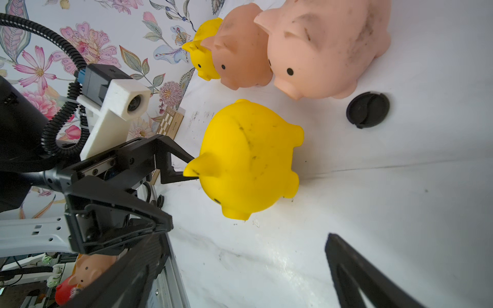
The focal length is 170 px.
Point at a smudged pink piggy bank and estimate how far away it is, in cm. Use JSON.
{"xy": [327, 37], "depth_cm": 13.9}
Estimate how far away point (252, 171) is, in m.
0.141
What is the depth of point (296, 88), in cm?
17.8
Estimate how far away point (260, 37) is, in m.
0.239
